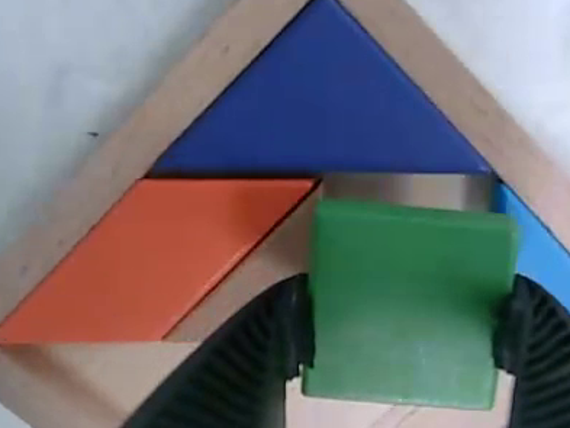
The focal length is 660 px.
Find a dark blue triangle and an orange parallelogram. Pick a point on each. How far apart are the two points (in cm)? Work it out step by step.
Dark blue triangle: at (321, 93), depth ≈ 13.7 cm
Orange parallelogram: at (157, 253), depth ≈ 14.2 cm
Difference in the image plane ≈ 4.9 cm
Depth difference = 14.2 - 13.7 = 0.5 cm
Total distance = √(difference in the image plane² + depth difference²) = √(4.9² + 0.5²) = 4.9 cm
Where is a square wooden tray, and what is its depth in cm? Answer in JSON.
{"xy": [238, 13], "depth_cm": 13.4}
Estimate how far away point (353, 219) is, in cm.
12.2
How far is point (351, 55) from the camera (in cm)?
13.6
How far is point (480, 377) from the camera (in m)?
0.13
